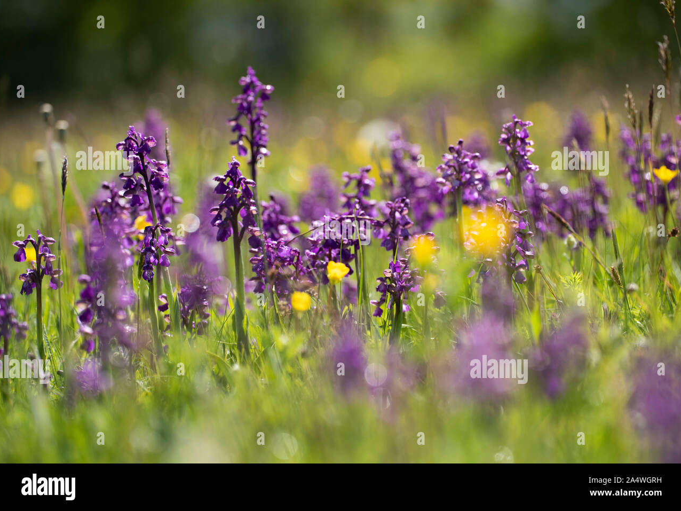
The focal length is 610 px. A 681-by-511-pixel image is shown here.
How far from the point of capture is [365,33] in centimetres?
2430

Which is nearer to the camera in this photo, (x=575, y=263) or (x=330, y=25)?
(x=575, y=263)

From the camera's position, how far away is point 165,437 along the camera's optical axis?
6.88 feet

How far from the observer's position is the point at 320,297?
320 centimetres

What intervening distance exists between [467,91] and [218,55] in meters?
4.94

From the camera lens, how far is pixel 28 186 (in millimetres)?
7303

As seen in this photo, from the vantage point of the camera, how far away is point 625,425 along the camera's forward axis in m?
1.84

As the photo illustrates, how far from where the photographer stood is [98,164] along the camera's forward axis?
645 centimetres

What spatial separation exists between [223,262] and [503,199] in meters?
2.15

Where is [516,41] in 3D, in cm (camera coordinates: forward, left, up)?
(2336, -672, 813)

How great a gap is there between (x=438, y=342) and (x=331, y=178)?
2930 millimetres

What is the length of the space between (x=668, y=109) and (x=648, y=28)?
4536 millimetres

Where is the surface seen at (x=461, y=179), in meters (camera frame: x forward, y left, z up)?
(3.13, -0.62, 0.39)

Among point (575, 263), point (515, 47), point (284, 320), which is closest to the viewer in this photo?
point (284, 320)

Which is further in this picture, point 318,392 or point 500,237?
point 500,237

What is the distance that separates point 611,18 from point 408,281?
22.3 m

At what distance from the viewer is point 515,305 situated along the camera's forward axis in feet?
9.14

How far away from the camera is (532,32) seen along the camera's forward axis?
77.0 feet

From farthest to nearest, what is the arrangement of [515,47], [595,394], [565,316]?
[515,47] → [565,316] → [595,394]

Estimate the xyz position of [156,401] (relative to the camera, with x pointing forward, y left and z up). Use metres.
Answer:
(2.34, 0.70, -0.56)

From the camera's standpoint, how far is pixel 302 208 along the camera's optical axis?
4.70 m

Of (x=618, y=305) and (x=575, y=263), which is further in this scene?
(x=575, y=263)
